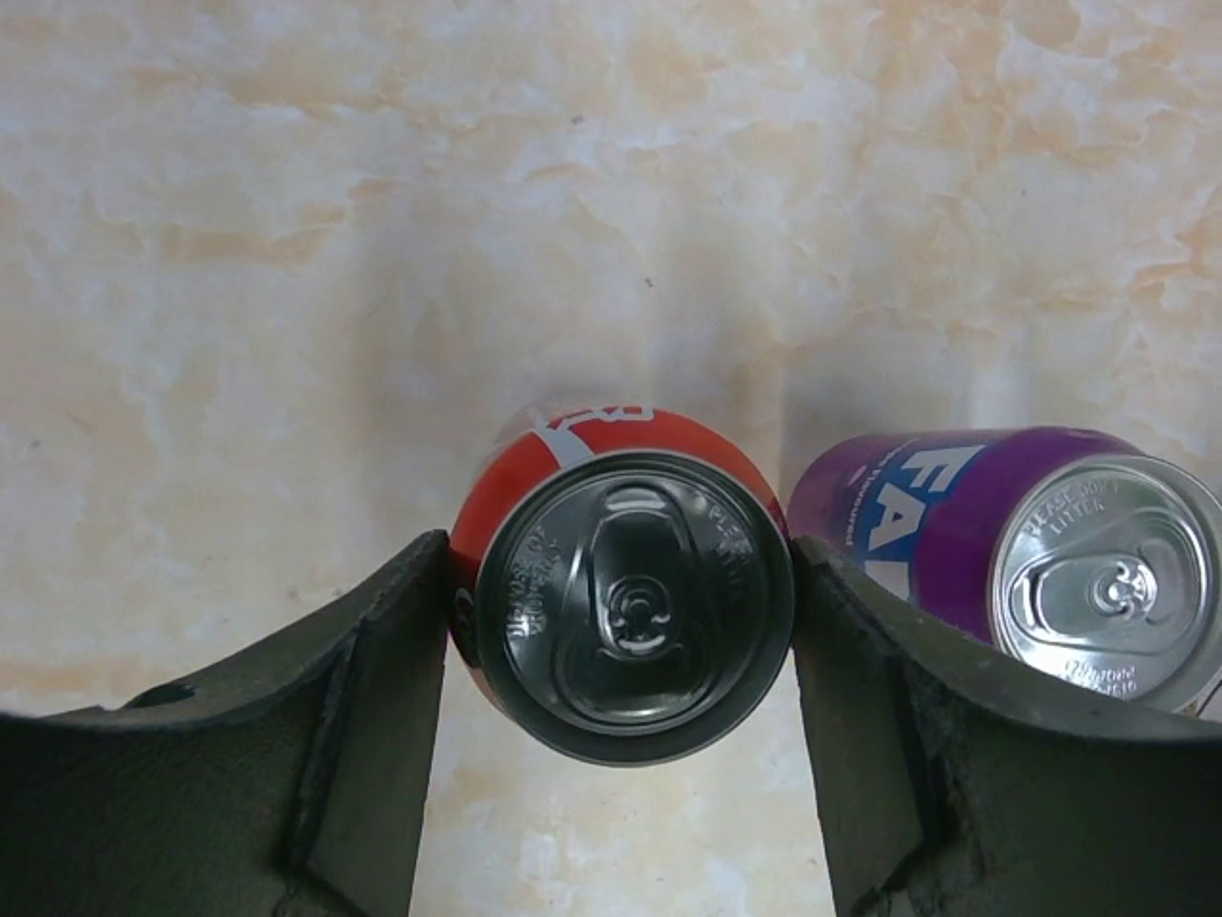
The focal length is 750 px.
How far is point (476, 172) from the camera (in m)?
0.24
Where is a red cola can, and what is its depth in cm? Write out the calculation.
Pixel: (621, 621)
Opposite edges: (622, 405), (622, 763)
Span in the image = 763 - 405 = 358 px
Actual span: about 6.3 cm
Distance from the camera = focal length * actual span / span in the image = 750 * 6.3 / 358 = 13.2 cm
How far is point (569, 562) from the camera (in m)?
0.12
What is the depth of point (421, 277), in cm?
24.3
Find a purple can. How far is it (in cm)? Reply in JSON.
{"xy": [1062, 545], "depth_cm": 14.3}
